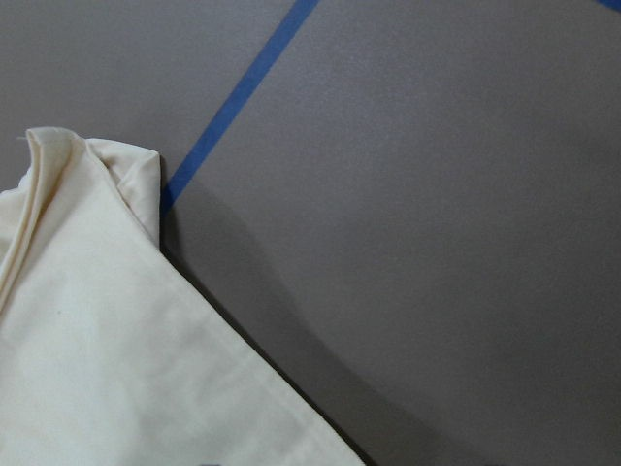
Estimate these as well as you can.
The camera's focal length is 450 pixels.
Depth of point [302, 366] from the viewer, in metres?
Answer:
Looks like 0.200 m.
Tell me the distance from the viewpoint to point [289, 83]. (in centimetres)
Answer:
Roughly 21.3 cm.
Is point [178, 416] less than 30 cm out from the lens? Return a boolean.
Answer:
True
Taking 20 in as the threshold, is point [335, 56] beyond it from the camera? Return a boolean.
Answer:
False
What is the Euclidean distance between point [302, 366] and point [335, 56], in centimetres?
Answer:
Roughly 14.1 cm.
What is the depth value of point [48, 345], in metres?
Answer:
Somewhere near 0.229 m.
